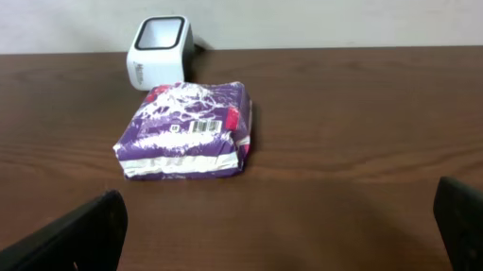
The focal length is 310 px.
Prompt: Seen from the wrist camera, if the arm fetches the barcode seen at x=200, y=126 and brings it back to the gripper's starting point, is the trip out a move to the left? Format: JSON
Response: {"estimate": "yes"}

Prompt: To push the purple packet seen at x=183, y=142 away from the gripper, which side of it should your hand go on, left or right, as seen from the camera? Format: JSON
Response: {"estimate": "right"}

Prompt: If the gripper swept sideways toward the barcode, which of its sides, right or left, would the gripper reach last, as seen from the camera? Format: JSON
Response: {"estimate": "left"}

